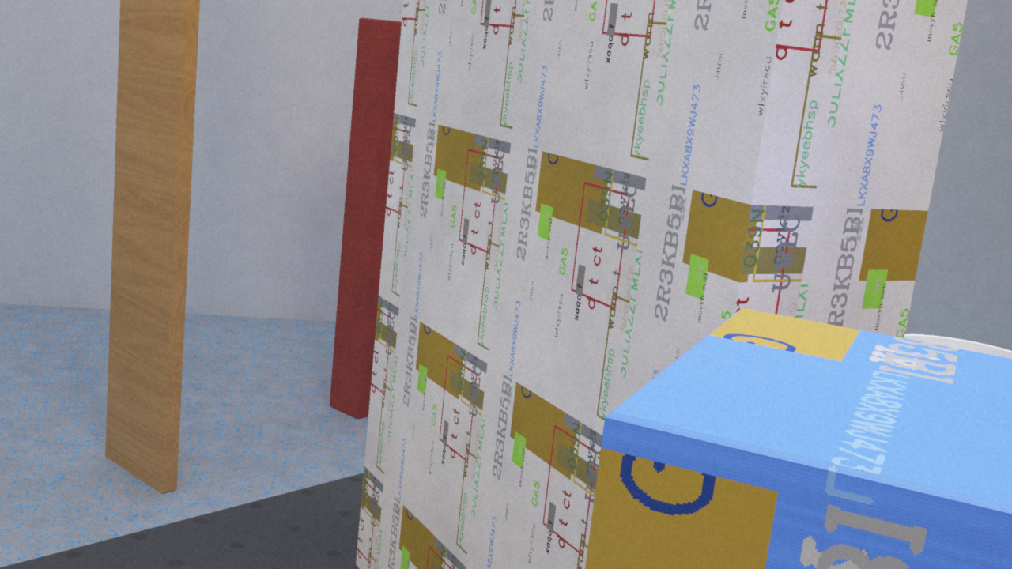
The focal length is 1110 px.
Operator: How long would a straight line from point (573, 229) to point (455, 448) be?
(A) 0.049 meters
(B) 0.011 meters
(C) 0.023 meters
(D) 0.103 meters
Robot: D
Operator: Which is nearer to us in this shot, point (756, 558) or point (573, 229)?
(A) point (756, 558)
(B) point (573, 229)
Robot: A
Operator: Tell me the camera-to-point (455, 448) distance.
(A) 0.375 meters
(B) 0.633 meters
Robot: A
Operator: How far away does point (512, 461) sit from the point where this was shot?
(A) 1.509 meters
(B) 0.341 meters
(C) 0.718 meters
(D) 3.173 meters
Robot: B
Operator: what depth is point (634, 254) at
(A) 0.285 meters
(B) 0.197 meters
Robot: A
